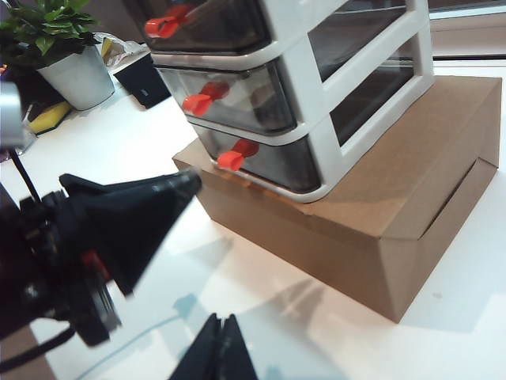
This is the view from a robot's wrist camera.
Input: How far must the fingertips go to be at the box @ (373, 239)?
[A] 133mm
[B] 264mm
Output: A
